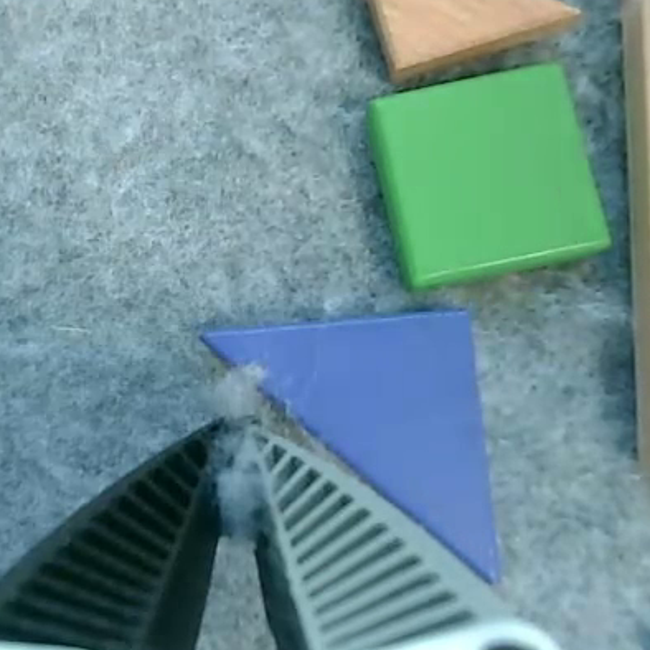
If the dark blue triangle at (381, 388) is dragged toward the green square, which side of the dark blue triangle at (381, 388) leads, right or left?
right

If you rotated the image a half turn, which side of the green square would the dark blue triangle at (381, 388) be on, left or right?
right

